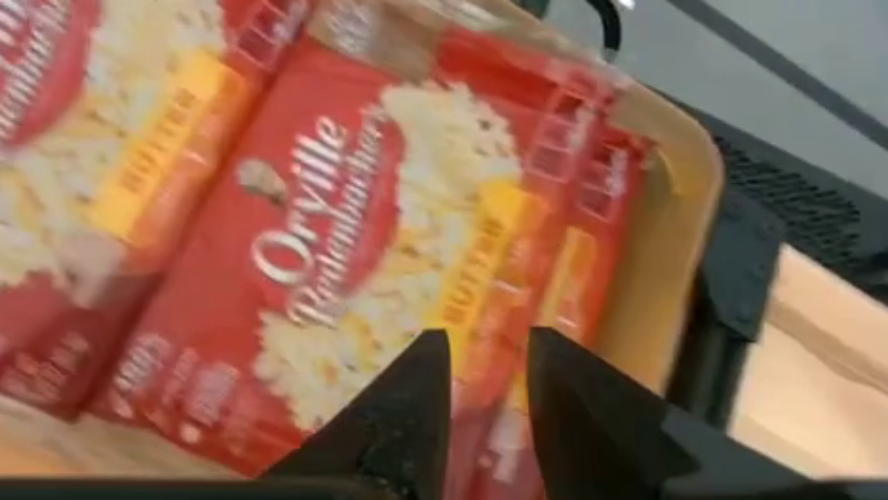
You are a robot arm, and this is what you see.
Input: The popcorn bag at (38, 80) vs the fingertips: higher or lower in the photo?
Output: higher
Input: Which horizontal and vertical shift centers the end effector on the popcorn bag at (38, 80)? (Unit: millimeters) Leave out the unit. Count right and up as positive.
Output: (-114, 40)
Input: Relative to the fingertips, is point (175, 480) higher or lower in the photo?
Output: lower
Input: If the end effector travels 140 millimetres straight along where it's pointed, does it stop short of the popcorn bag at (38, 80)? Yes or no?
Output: no
